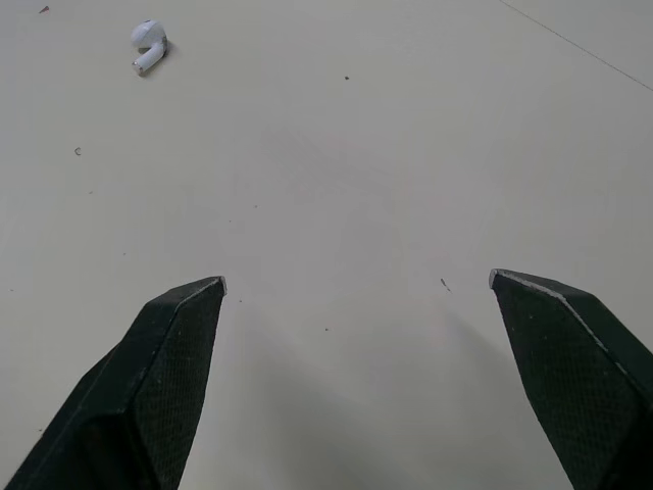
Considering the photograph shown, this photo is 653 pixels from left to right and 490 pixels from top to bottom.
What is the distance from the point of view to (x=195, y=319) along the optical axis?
0.082m

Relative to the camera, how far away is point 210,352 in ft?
0.309

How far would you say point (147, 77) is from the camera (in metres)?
0.213

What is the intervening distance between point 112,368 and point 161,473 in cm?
1.9

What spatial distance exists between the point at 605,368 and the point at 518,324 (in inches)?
1.09

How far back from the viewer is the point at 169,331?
0.225 feet

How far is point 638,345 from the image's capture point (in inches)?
2.48

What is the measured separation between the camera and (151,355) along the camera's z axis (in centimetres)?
6.3

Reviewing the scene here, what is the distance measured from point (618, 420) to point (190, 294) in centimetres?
7.8

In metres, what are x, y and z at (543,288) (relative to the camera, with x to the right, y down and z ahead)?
(0.044, 0.008, 0.081)

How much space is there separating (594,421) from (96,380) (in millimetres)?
79

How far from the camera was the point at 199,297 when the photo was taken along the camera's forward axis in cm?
8.6

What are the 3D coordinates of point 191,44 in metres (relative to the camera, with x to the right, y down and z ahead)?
(-0.078, -0.115, 0.225)

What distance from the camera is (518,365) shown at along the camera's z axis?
0.295ft

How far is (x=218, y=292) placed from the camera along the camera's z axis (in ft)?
0.333

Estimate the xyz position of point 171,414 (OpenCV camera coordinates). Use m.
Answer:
(-0.027, 0.028, 0.067)
